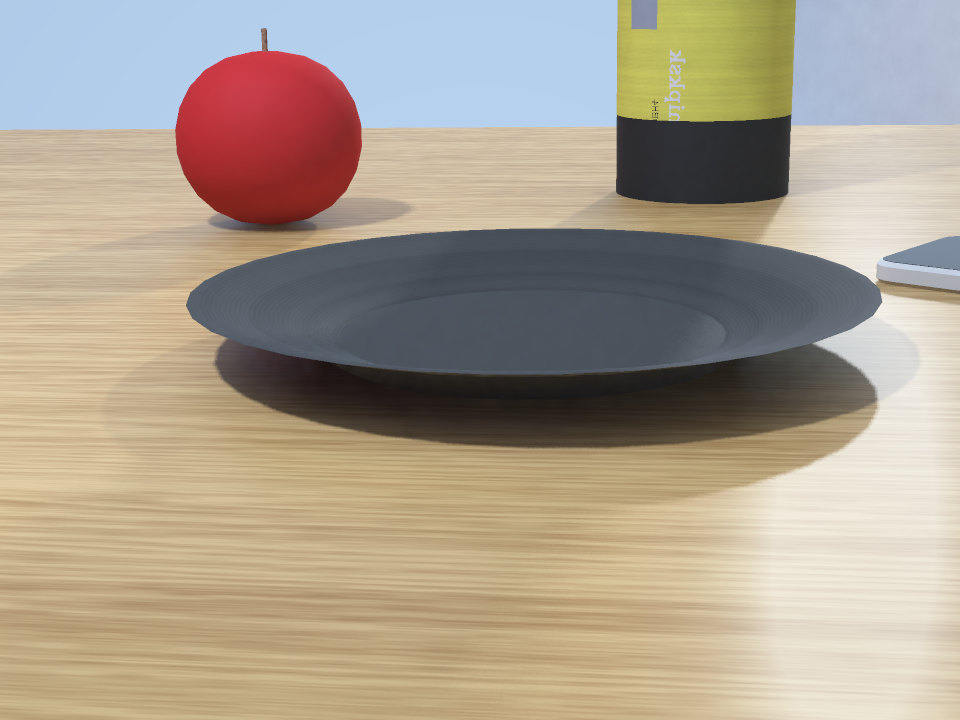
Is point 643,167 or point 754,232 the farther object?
point 643,167

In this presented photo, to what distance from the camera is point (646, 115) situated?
2.282ft

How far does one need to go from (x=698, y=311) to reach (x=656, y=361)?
0.210 ft

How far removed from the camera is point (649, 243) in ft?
1.649

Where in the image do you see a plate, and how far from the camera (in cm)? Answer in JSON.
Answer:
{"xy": [534, 308], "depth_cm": 45.8}

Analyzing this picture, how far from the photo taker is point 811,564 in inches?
10.39

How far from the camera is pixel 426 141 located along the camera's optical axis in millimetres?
993

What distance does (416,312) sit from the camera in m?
0.455

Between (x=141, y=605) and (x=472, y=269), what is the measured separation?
261 mm

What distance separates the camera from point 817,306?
0.411 meters

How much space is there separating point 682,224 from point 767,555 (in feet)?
1.253

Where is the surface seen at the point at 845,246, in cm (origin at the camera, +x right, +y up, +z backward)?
(14.9, 4.6, -57.7)

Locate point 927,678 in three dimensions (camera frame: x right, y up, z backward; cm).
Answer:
(6.9, -4.9, -22.0)

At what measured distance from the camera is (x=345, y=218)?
0.668 m

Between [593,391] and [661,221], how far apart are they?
291 millimetres

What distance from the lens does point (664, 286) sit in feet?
1.552

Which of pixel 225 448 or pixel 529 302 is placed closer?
pixel 225 448

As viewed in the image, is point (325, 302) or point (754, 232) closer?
point (325, 302)
